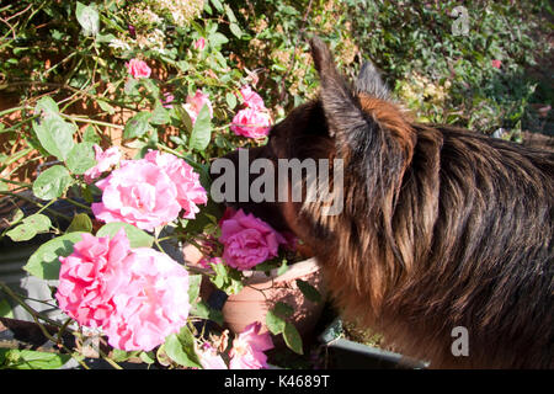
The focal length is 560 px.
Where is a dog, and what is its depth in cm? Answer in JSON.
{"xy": [422, 227], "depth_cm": 74.8}
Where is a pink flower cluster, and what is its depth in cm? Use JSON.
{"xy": [123, 291], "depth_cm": 56.5}
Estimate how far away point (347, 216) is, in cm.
77.0
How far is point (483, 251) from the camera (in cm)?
74.0
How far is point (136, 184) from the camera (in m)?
0.639
